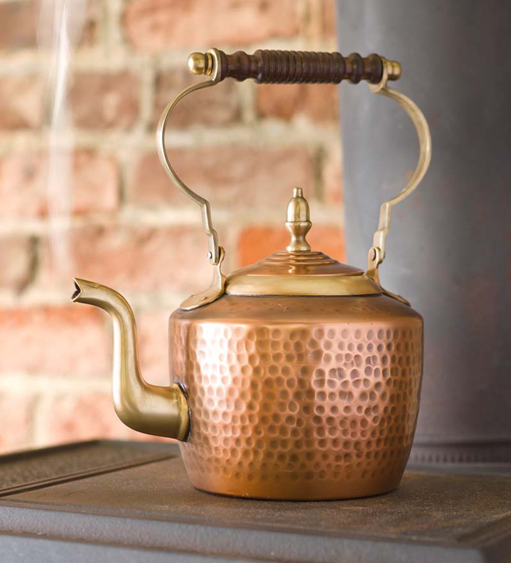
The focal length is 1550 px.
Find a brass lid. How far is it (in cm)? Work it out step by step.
Position in the image: (299, 266)
Edge pixels: (228, 275), (380, 288)
Size in pixels = √((380 - 228)² + (288 - 275)²) = 153 px
True size ≈ 10.3 cm
Distance from the camera = focal length · true size / size in pixels = 1550 · 10.3 / 153 = 104.3 cm
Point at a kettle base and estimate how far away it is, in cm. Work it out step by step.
Position in the image: (299, 491)
Edge pixels: (195, 487), (397, 486)
Size in pixels = √((397 - 195)² + (487 - 486)²) = 202 px
True size ≈ 13.3 cm
Distance from the camera = focal length · true size / size in pixels = 1550 · 13.3 / 202 = 102.1 cm
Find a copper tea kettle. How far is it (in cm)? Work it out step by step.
Position in the image: (282, 339)
Edge pixels: (271, 498), (302, 52)
Size in pixels = √((302 - 271)² + (498 - 52)²) = 447 px
True size ≈ 29.4 cm
Distance from the camera = focal length · true size / size in pixels = 1550 · 29.4 / 447 = 101.9 cm
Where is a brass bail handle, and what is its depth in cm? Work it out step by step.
Position in the image: (293, 75)
Edge pixels: (179, 93), (428, 134)
Size in pixels = √((428 - 179)² + (134 - 93)²) = 252 px
True size ≈ 17.4 cm
Distance from the camera = focal length · true size / size in pixels = 1550 · 17.4 / 252 = 107.0 cm
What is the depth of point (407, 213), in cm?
120.4
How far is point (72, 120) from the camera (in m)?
1.571
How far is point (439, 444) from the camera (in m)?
1.192
